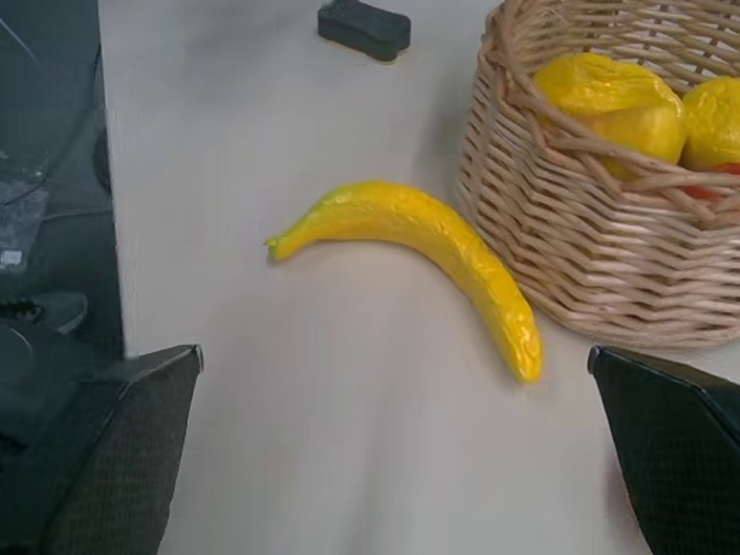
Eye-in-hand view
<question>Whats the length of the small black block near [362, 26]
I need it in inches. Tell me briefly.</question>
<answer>2.9 in, roughly.</answer>
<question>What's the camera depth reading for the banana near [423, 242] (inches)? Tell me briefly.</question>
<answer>Approximately 11.5 in.</answer>
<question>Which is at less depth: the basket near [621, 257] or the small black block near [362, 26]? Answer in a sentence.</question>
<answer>It looks like the basket is nearer.</answer>
